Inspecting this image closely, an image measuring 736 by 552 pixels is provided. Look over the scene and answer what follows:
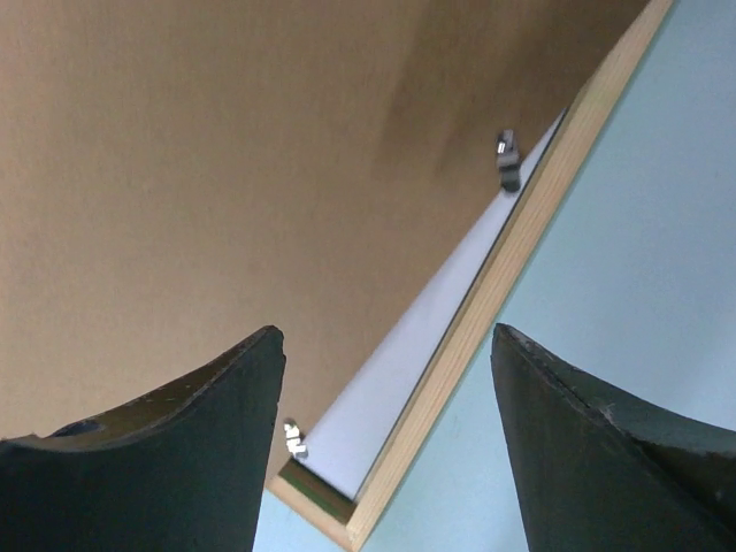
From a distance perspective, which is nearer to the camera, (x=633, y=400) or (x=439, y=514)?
(x=633, y=400)

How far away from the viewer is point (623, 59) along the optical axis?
0.798 feet

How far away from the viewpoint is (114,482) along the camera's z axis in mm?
59

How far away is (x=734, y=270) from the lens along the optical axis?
239 millimetres

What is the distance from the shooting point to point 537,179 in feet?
0.868

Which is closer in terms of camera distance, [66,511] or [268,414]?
[66,511]

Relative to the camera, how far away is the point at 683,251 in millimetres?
247

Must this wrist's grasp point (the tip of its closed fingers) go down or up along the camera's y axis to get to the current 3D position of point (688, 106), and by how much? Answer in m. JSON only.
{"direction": "up", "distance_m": 0.103}

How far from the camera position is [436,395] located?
0.956ft

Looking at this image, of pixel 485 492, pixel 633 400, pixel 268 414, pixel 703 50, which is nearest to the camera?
pixel 633 400

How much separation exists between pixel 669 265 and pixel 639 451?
22.8 centimetres

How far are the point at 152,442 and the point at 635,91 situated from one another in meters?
0.275

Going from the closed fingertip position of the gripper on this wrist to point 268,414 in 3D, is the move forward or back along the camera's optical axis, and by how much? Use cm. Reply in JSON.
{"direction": "back", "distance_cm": 1.9}

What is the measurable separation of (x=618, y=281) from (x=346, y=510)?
0.224m

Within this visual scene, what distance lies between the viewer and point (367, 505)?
31.7 centimetres

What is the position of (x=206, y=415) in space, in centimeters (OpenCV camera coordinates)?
(-2.8, 2.5, 8.8)

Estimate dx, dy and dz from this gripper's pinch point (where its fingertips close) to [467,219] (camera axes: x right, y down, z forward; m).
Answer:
(0.053, -0.051, 0.139)

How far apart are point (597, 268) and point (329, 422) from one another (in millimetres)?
198

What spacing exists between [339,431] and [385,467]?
42mm

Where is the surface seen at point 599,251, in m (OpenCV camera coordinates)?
(0.126, -0.013, 0.263)

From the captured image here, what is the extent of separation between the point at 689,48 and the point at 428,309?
0.636 ft

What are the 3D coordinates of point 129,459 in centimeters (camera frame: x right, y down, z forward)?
(-3.0, 2.3, 6.3)

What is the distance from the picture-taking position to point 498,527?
299mm

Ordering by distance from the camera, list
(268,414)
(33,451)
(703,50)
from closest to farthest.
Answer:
(33,451) < (268,414) < (703,50)

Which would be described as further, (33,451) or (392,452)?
(392,452)

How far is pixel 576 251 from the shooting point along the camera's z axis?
0.268 meters

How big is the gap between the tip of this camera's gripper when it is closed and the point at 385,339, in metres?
0.170
